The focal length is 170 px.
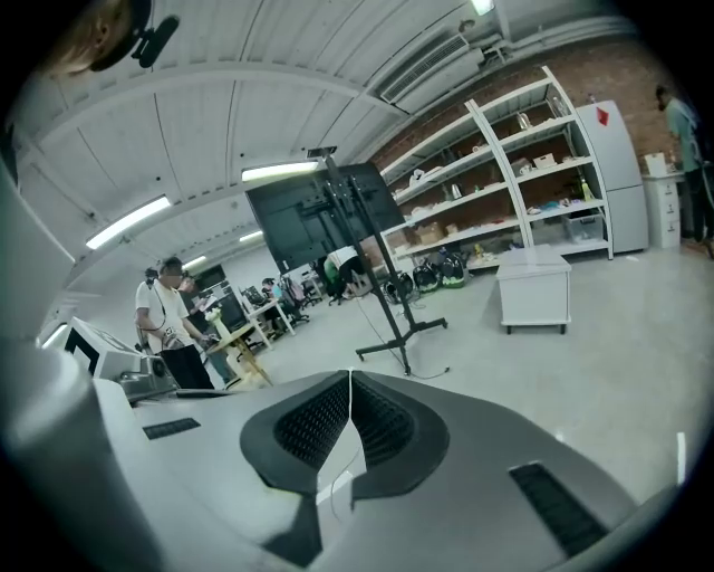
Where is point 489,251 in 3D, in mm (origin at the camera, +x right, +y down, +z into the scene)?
(1923, -514, 2005)

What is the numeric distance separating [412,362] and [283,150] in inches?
129.18

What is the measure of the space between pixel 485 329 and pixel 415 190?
215.6 cm

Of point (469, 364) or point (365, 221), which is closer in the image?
point (469, 364)

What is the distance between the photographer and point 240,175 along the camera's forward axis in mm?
2179

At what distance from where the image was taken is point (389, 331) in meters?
1.830

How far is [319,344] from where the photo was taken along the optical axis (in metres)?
2.283

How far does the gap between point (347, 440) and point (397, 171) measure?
3375mm

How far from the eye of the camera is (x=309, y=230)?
118.7cm

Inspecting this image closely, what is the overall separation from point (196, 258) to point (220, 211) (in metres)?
1.605

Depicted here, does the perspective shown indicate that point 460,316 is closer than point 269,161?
Yes

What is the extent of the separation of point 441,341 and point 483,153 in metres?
2.028

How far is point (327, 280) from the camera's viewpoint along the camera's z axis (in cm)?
380.9

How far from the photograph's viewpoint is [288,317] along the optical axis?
3632mm

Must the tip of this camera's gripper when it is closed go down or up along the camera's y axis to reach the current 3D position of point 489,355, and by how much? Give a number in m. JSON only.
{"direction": "down", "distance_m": 0.394}

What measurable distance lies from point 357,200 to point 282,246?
0.692 m

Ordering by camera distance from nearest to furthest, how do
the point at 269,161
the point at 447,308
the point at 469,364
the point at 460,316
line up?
the point at 469,364
the point at 460,316
the point at 447,308
the point at 269,161

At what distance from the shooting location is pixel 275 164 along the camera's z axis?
1.944 m

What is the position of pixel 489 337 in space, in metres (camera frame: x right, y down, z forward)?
(1.013, 0.369, 1.044)

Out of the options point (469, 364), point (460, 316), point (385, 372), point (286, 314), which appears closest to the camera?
point (469, 364)

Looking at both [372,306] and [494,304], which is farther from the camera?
[372,306]

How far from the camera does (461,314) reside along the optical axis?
1.476m

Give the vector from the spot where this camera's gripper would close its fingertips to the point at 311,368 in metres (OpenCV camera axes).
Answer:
(-0.452, 0.839, 1.675)

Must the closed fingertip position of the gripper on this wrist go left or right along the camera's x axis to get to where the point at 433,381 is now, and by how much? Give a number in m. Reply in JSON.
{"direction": "right", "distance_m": 0.533}

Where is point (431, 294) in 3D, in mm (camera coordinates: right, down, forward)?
(1071, 83, 2212)

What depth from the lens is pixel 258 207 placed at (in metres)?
1.063

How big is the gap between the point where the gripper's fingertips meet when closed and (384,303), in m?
1.213
